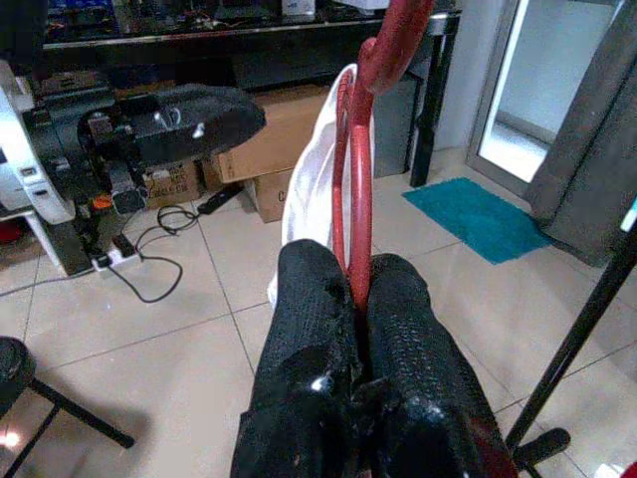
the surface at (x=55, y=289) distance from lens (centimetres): 120.1
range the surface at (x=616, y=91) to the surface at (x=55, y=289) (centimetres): 164.7
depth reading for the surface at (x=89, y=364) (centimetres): 98.6
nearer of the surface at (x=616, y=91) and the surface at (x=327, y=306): surface at (x=327, y=306)
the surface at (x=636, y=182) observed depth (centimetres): 105.0
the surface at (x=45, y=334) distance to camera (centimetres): 106.7
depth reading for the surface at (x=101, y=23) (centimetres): 105.4
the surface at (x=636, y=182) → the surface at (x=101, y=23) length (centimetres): 147.3
